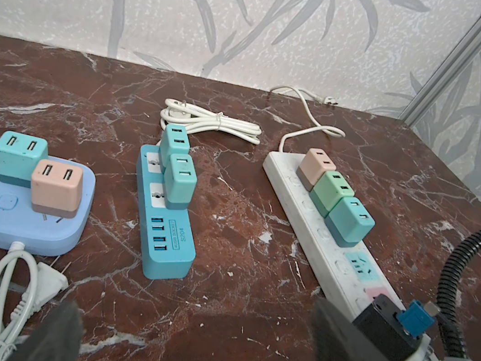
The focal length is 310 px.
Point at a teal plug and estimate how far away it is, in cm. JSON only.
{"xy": [20, 150], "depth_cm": 28.6}
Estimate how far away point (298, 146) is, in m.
0.584
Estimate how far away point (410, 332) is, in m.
0.221
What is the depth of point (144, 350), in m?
0.268
